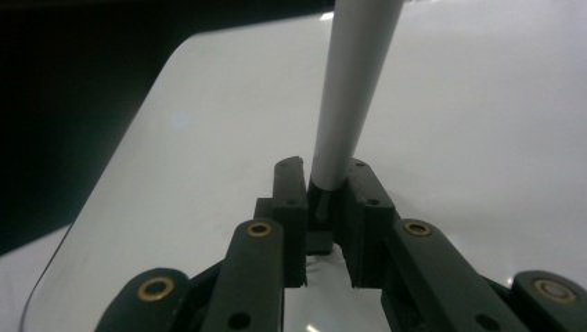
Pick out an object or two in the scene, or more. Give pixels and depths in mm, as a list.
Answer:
- marker (350,89): 62 mm

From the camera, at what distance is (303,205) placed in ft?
0.256

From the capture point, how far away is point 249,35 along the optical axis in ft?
0.751

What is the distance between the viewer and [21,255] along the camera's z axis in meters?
0.394

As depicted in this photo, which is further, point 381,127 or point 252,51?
point 252,51

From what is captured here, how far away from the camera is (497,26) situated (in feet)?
0.400

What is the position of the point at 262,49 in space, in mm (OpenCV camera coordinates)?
(-21, -82, 211)

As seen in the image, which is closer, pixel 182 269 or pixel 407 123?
pixel 407 123

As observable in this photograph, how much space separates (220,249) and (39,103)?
0.354m

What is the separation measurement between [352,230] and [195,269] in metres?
0.108

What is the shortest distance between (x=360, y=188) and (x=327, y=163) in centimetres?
1.1

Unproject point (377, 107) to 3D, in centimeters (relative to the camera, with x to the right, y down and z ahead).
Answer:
(3.8, -2.7, 13.7)

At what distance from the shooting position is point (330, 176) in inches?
3.43

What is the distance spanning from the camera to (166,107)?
10.30 inches

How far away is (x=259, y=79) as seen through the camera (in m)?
0.197

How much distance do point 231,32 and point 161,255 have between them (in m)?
0.180

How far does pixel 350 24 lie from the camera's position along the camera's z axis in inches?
2.06

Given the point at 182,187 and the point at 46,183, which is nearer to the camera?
the point at 182,187
